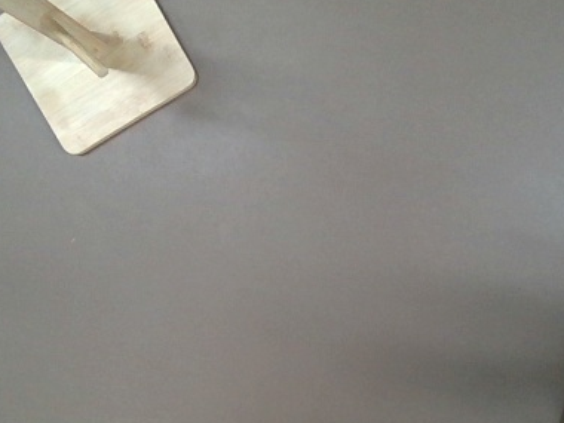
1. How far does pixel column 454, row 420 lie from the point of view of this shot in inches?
Approx. 23.9 inches.
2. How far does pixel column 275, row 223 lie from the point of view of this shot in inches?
Approx. 24.2 inches.
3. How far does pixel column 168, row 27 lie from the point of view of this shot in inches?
Approx. 23.9 inches.
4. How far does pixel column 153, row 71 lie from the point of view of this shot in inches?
Approx. 24.0 inches.
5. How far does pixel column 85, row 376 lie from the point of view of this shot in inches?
Approx. 24.8 inches.
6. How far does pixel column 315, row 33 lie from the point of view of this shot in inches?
Approx. 23.9 inches.
